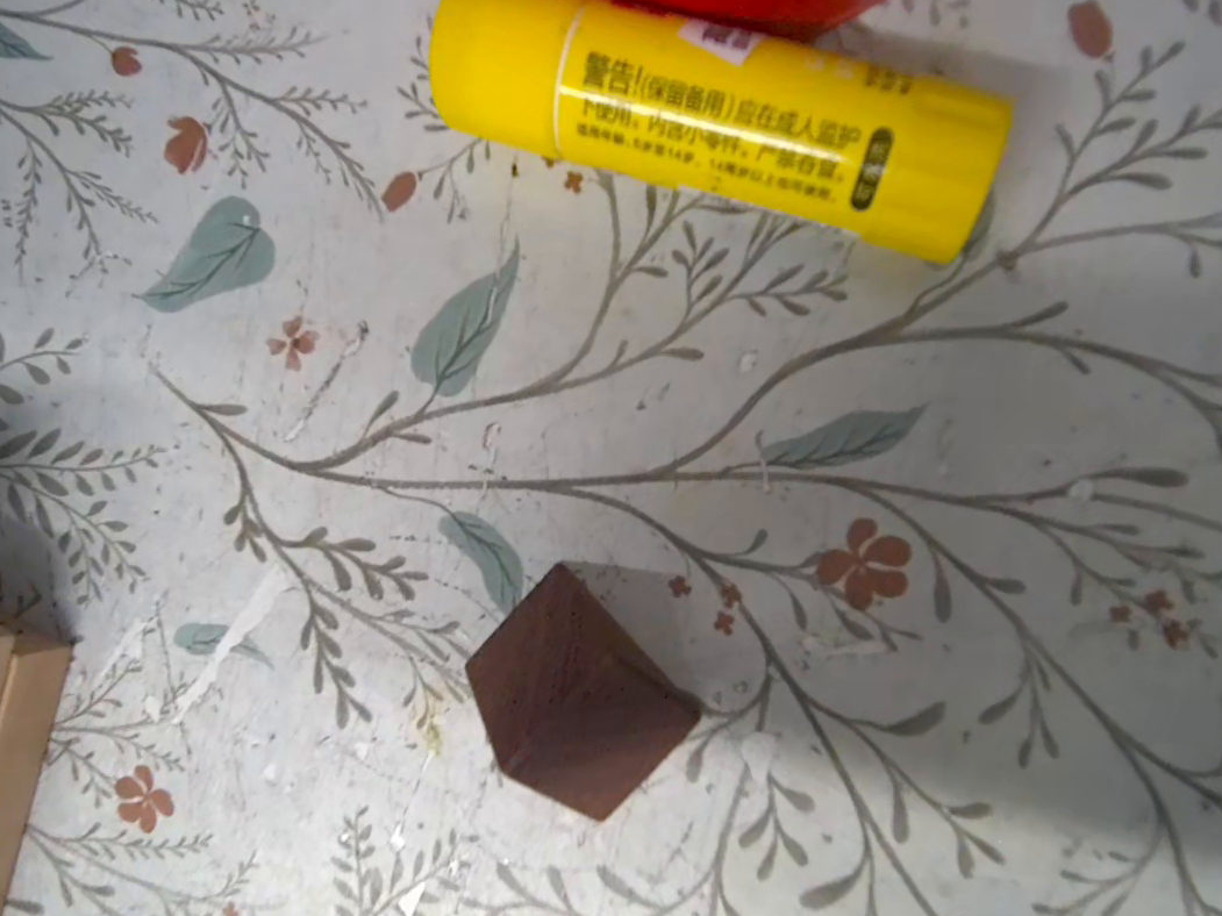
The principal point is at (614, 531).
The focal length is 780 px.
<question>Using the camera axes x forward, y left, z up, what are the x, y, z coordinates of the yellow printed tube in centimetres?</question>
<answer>12.8, -1.6, 6.5</answer>
